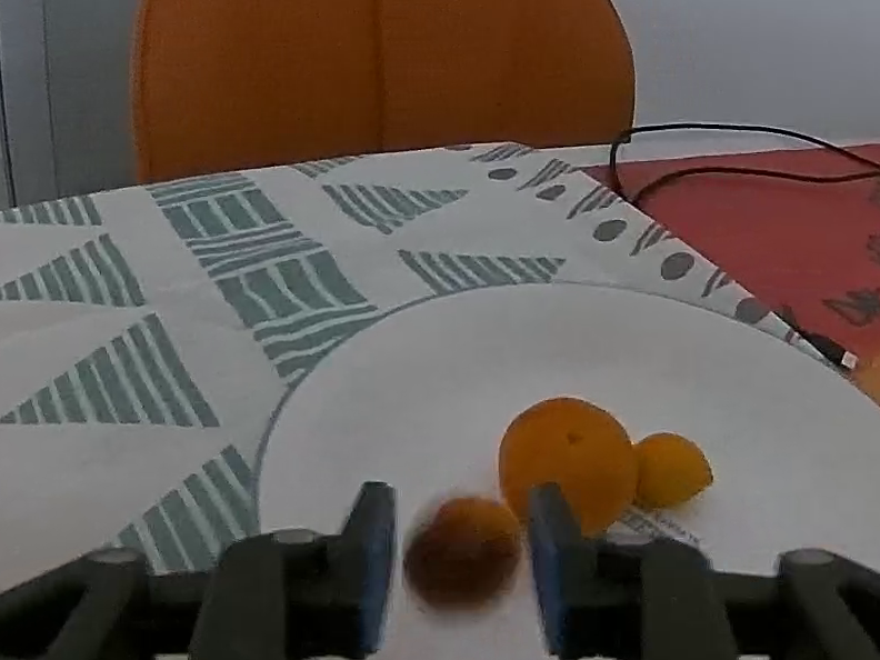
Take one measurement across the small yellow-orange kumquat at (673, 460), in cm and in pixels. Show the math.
True span ~ 2.3 cm
Opposite edges: (673, 433), (673, 508)
Apparent span = 508 - 433 = 75 px
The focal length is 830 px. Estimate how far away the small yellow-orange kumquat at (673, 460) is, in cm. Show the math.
Distance = focal length * true span / apparent span = 830 * 2.3 / 75 = 25.5 cm
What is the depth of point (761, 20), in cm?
91.4
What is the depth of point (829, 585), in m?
0.087
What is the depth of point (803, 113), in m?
0.896
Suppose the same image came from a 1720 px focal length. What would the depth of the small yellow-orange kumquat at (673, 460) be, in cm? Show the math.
Distance = focal length * true span / apparent span = 1720 * 2.3 / 75 = 52.7 cm
